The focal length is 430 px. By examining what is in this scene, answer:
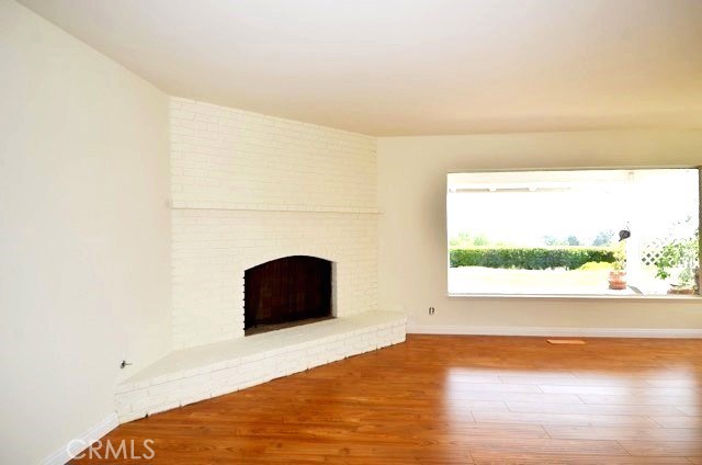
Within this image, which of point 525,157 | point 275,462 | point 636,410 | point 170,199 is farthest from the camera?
point 525,157

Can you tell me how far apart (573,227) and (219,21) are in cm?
479

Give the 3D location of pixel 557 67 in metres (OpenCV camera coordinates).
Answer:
(1.48, -1.18, 3.07)

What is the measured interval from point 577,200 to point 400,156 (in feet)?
7.51

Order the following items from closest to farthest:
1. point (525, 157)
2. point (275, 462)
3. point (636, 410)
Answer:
point (275, 462)
point (636, 410)
point (525, 157)

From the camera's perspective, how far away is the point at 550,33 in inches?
99.2

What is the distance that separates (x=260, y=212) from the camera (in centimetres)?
446

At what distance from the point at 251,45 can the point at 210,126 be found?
58.9 inches

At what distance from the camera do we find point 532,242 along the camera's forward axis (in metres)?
5.49

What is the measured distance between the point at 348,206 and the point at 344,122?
1.01 metres

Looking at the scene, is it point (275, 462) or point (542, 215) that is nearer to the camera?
point (275, 462)

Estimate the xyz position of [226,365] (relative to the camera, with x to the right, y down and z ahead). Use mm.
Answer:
(-1037, 1111, 3576)

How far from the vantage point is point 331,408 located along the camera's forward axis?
3238 millimetres

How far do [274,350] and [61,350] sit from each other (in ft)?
5.81

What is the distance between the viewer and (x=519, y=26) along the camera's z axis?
243 cm

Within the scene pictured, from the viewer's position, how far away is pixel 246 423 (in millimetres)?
3004

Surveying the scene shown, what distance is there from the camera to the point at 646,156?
5.16 m

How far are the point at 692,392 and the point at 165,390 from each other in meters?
4.20

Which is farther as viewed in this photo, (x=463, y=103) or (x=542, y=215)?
(x=542, y=215)

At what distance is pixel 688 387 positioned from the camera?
3.60 metres

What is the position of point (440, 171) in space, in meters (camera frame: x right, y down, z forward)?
(1.14, -0.77, 5.45)

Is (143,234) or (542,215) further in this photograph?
(542,215)

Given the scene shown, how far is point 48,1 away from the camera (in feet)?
7.09
